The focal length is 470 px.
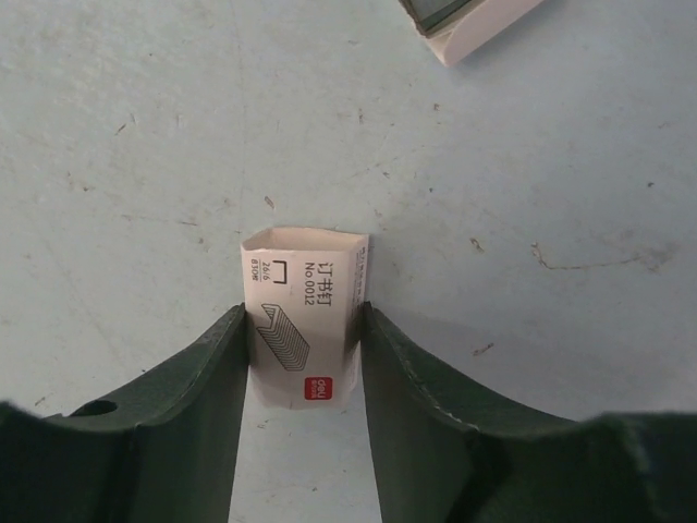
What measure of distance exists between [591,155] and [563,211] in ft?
0.055

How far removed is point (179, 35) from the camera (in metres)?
0.118

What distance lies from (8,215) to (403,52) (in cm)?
12.8

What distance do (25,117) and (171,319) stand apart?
0.245ft

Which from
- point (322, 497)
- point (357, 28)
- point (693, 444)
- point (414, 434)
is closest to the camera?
point (693, 444)

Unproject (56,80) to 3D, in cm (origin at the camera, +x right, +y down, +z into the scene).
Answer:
(-8.1, -5.0, 12.2)

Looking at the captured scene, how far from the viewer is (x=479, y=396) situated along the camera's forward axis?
81mm

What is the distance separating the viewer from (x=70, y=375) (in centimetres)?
16.4

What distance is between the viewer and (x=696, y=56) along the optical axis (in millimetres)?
122

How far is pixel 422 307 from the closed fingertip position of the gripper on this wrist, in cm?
3.8

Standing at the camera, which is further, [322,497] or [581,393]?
[322,497]

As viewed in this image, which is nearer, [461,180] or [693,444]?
[693,444]

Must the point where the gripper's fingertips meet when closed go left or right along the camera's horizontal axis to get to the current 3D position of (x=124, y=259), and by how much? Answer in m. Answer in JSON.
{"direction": "left", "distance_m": 0.057}

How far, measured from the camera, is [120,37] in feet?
0.388

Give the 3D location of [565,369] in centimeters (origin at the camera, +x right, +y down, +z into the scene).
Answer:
(7.1, 3.6, 16.1)

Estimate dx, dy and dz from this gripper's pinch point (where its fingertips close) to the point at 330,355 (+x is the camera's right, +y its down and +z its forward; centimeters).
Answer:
(0.9, 1.0, -1.3)

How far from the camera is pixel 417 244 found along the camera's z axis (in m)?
0.143

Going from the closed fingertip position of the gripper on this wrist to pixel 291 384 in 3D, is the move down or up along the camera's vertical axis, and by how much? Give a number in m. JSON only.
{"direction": "down", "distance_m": 0.020}

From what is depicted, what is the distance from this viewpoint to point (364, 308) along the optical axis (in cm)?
13.8

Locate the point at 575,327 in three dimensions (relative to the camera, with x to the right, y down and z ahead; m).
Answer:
(0.071, 0.021, 0.154)

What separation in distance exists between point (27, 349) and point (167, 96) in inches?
4.22

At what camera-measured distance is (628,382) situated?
0.163 metres

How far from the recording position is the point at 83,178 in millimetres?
134

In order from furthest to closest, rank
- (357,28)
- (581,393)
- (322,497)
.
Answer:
1. (322,497)
2. (581,393)
3. (357,28)

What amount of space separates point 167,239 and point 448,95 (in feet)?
0.300

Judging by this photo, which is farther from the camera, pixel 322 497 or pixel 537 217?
pixel 322 497

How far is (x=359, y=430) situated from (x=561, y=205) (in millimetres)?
102
